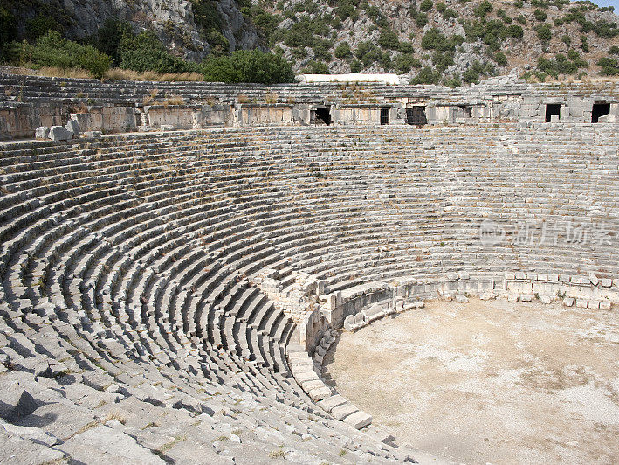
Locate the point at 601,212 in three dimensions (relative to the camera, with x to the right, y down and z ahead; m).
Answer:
(8.95, -0.60, 15.54)

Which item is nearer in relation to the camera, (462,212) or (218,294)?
(218,294)

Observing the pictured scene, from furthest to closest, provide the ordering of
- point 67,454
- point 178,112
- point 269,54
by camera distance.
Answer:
point 269,54
point 178,112
point 67,454

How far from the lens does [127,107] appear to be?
17081mm

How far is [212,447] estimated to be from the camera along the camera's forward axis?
4.44 metres

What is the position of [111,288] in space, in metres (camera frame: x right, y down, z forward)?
(-3.41, 0.97, 8.97)

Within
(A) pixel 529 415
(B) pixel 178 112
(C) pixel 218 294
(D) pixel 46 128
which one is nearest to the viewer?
(A) pixel 529 415

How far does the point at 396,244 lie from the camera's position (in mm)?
15207

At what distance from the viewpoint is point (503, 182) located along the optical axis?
17.0 m

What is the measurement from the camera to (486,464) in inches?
297

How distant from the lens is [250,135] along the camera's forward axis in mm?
17720

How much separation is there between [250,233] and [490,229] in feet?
24.3

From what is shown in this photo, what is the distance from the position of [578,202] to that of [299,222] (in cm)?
879

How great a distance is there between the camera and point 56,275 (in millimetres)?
8415

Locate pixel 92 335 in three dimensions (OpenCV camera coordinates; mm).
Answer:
(-2850, 1351, 6876)

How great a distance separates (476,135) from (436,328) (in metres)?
9.25

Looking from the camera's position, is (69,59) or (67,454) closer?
(67,454)

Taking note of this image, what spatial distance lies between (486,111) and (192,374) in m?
17.8

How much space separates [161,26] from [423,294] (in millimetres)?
23294

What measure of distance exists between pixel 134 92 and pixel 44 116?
3.69 metres

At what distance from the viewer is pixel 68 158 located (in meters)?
12.6

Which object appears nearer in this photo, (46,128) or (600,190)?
(46,128)

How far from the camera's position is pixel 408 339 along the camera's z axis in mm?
11948
